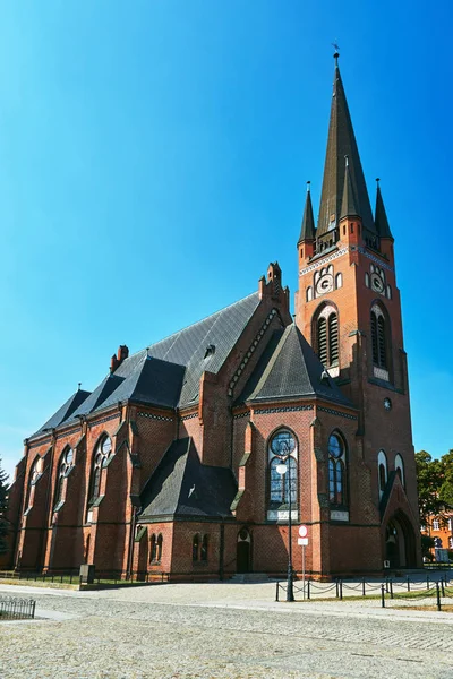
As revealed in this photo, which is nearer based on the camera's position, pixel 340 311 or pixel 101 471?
pixel 101 471

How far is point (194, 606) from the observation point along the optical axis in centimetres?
1980

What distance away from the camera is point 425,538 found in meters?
60.0

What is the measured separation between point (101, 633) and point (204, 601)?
9.38m

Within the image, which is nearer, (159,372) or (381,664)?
(381,664)

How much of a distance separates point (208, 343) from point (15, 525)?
23679 millimetres

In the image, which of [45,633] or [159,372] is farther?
[159,372]

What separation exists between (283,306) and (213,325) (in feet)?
18.2

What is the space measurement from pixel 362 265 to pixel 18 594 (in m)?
30.8

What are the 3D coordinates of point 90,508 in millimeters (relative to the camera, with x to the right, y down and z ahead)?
(-8768, 10878, 37281)

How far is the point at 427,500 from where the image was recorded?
5962 cm

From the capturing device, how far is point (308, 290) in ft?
149

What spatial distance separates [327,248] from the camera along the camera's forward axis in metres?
45.1

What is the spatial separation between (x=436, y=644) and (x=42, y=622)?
9.16 meters

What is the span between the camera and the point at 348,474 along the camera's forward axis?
34188 mm

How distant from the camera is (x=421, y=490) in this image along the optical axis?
59.8 metres

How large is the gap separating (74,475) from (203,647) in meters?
30.2

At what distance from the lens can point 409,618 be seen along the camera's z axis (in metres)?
15.7

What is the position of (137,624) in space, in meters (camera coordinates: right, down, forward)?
(-2.21, 7.09, 14.45)

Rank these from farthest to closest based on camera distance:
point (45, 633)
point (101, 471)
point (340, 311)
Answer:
1. point (340, 311)
2. point (101, 471)
3. point (45, 633)

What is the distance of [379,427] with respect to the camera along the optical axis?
38.5m

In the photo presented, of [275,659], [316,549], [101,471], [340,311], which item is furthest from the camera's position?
[340,311]

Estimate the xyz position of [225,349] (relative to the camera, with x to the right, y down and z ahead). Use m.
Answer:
(-0.04, 0.64, 38.69)
